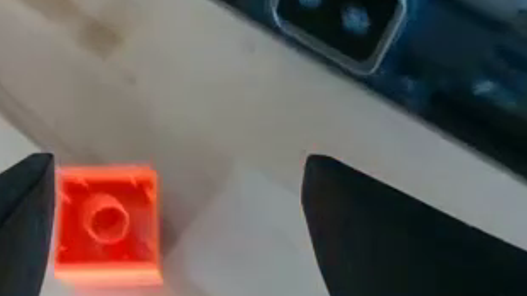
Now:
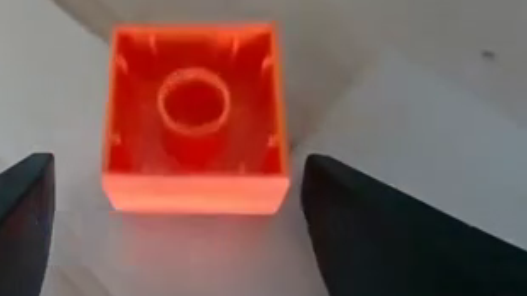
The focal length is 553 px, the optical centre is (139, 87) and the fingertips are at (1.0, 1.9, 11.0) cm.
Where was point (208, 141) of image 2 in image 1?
[115, 245]
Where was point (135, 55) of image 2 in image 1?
[76, 188]
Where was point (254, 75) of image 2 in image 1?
[143, 202]
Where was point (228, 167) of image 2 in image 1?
[131, 259]
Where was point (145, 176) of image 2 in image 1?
[80, 269]
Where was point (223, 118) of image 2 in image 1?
[124, 230]
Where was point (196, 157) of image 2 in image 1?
[112, 254]
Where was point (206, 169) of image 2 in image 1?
[118, 261]
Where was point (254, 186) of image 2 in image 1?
[145, 269]
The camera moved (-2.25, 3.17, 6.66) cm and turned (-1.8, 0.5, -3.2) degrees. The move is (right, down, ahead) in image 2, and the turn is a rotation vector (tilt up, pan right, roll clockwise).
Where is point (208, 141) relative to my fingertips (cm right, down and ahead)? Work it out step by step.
In image 1: (115, 245)
Lens distortion: small
Corrected for the turn = (115, 245) rotated by (1.8, -0.5, 3.2) degrees = (102, 225)
Shift in x = 102 - 208 = -106 px
Pixels from centre = 102 - 139 = -37 px
Depth = (focal length × move right - pixels from centre × move ahead) / shift = (553 × (-2.25) - (-37) × 6.66) / (-106) = (-1244.25 - (-246.42)) / (-106) = -997.83 / (-106) = 9.4 cm
Right of the camera = (x - centre x) × depth / focal length = (208 - 139) × 9.4 / 553 = 1.2 cm
Down from the camera = (y - centre y) × depth / focal length = (141 - 87) × 9.4 / 553 = 0.9 cm
From the fingertips = (right, down, depth) - fingertips = (1.2, 0.9, 9.4) - (1.0, 1.9, 11.0) = (0.2, -1.0, -1.6) cm
Between the fingers? maybe
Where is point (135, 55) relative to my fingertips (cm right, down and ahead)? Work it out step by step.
In image 1: (76, 188)
Lens distortion: small
Corrected for the turn = (76, 188) rotated by (1.8, -0.5, 3.2) degrees = (66, 166)
Shift in y = 166 - 55 = 111 px
Pixels from centre = 166 - 87 = 79 px
Depth = (focal length × move down - pixels from centre × move ahead) / shift = (553 × 3.17 - 79 × 6.66) / 111 = (1753.01 - 526.14) / 111 = 1226.87 / 111 = 11.1 cm
Right of the camera = (x - centre x) × depth / focal length = (135 - 139) × 11.1 / 553 = -0.1 cm
Down from the camera = (y - centre y) × depth / focal length = (55 - 87) × 11.1 / 553 = -0.6 cm
From the fingertips = (right, down, depth) - fingertips = (-0.1, -0.6, 11.1) - (1.0, 1.9, 11.0) = (-1.1, -2.5, 0.1) cm
Between the fingers? no
